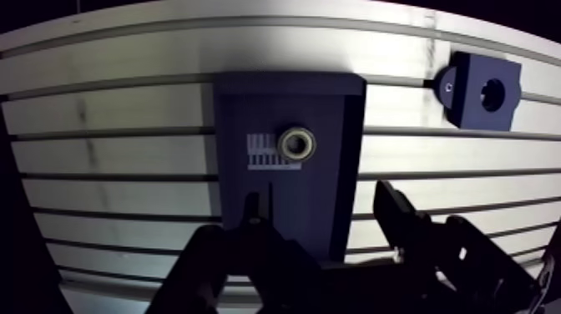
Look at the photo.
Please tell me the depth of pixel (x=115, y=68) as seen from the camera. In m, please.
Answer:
approximately 0.268 m
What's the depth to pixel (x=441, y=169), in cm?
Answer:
approximately 31.7 cm
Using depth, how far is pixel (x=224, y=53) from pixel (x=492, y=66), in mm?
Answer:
approximately 258 mm
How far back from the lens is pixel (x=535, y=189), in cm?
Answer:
approximately 33.5 cm
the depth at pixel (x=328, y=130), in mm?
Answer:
approximately 292 mm
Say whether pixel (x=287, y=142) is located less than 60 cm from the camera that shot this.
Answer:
yes
